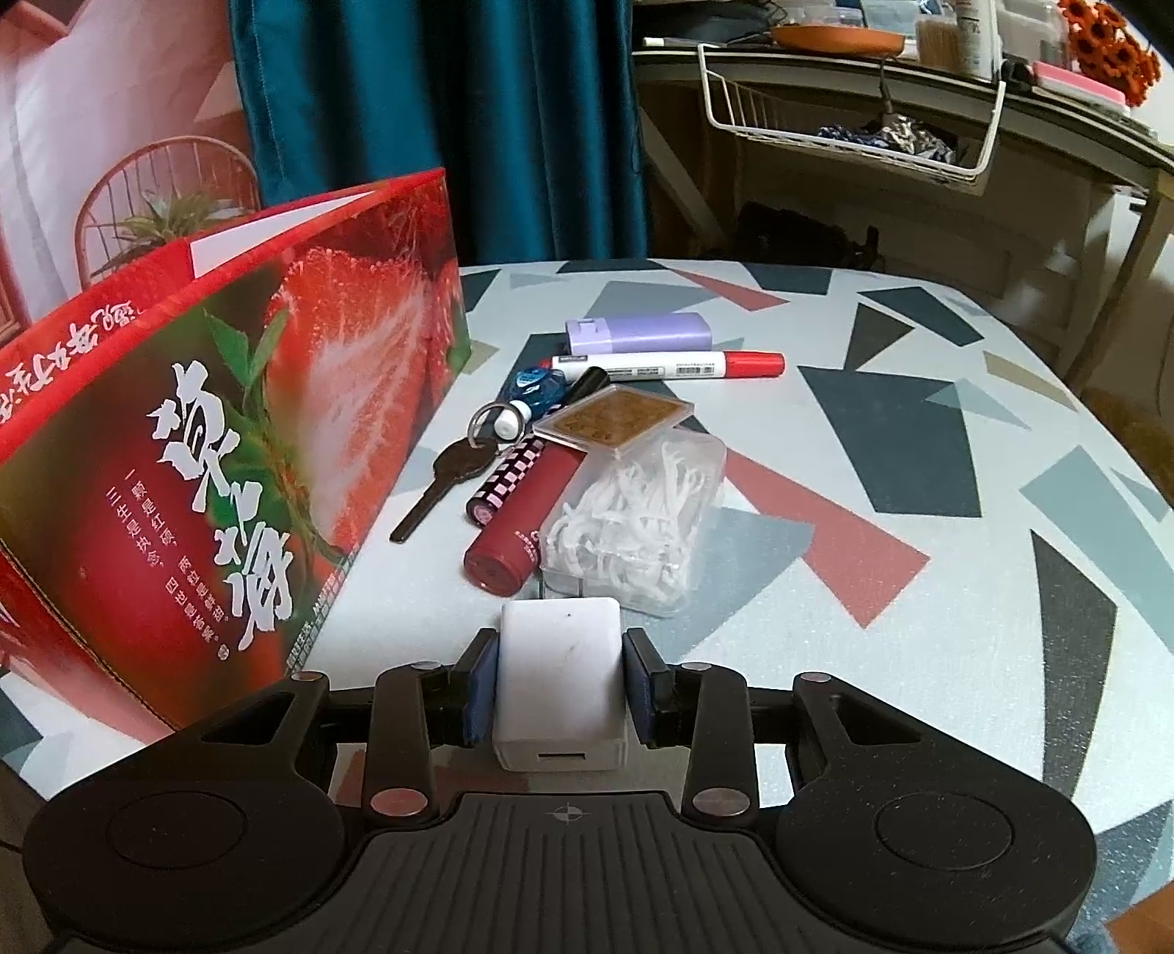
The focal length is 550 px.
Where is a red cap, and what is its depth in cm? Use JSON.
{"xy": [753, 366], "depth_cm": 31.4}
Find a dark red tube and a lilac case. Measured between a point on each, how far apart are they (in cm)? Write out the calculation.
Dark red tube: at (525, 529), depth ≈ 20.2 cm
Lilac case: at (639, 332), depth ≈ 33.2 cm
Offset in the image plane ≈ 13.5 cm
Depth offset = 33.2 - 20.2 = 13.0 cm
Total distance = √(offset in the image plane² + depth offset²) = √(13.5² + 13.0²) = 18.7 cm
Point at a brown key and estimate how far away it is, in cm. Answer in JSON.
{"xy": [441, 485], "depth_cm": 25.8}
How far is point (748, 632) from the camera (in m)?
0.18
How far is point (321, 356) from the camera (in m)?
0.19
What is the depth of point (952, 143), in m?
0.40
